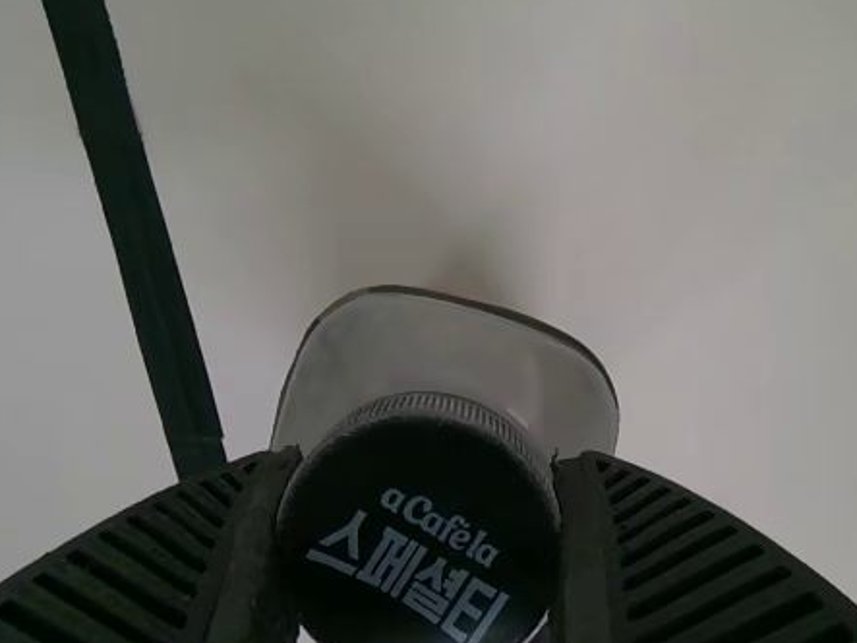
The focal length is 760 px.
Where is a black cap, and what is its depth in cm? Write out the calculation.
Position in the image: (418, 520)
Edge pixels: (279, 538), (556, 538)
Size in pixels = 556 - 279 = 277 px
True size ~ 3.5 cm
Depth = focal length * true size / size in pixels = 760 * 3.5 / 277 = 9.6 cm
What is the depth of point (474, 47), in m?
0.250
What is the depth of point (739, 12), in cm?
25.3
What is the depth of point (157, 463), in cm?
26.6
